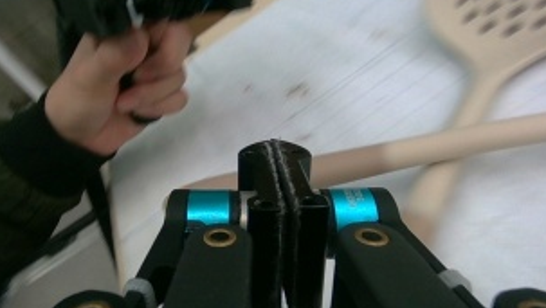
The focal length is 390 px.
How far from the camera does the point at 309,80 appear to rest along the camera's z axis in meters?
0.305

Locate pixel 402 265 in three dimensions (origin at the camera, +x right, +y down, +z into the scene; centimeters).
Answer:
(2.0, 1.7, 6.3)

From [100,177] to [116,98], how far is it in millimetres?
125

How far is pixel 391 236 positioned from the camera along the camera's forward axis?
7.0 centimetres

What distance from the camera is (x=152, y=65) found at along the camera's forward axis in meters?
0.261

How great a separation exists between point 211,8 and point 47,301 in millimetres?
1389

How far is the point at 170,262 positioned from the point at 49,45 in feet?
9.386

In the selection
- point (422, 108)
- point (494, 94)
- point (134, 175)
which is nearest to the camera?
point (494, 94)

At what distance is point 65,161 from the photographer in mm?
282

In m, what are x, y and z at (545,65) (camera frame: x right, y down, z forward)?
(0.140, -0.046, 0.218)

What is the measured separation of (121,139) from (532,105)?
0.260m

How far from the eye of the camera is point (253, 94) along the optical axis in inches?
12.88

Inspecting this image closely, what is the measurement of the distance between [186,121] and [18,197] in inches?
5.79

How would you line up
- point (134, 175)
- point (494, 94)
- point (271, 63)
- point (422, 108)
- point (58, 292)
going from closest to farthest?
point (494, 94) < point (422, 108) < point (134, 175) < point (271, 63) < point (58, 292)

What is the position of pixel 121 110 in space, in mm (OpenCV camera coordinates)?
(-111, -32, 276)

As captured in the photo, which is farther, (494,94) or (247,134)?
(247,134)

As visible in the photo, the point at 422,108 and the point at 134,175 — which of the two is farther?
the point at 134,175

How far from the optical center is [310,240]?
3.01 inches

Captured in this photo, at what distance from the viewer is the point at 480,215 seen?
0.176 metres

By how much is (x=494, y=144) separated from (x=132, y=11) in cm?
17.5

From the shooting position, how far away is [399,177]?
0.207 meters

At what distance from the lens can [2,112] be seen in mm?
2301

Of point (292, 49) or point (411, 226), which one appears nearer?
point (411, 226)
